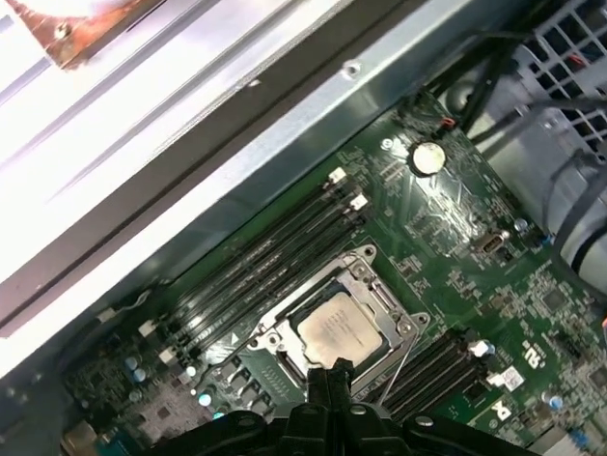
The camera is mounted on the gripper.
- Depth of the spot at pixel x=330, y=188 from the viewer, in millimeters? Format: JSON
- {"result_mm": 240}
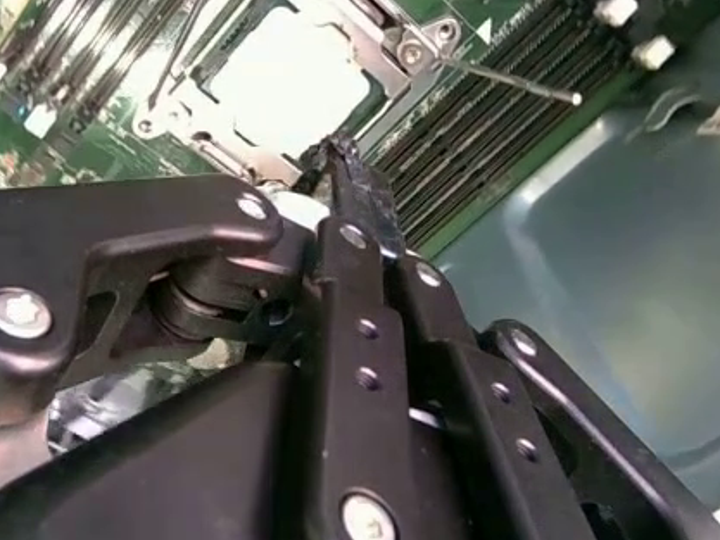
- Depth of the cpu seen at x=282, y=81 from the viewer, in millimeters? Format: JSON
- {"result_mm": 226}
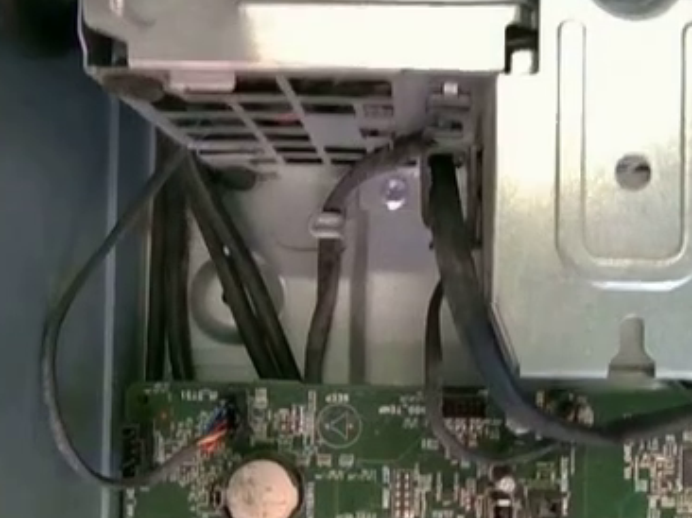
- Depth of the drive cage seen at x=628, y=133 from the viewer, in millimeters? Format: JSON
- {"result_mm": 128}
